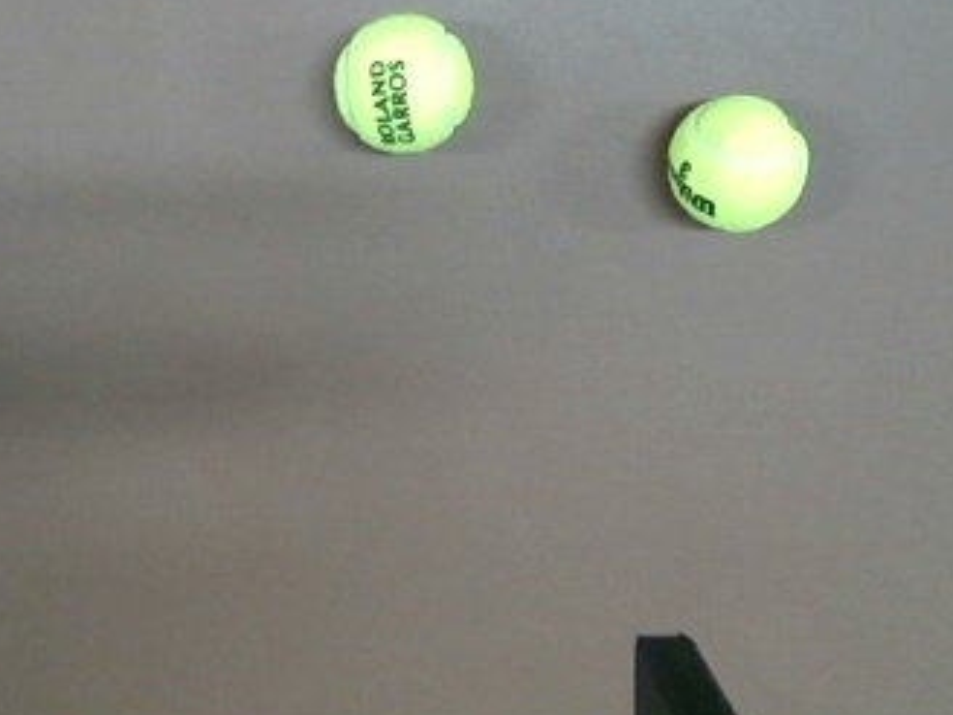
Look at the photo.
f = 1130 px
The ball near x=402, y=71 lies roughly forty centimetres from the fingertips.
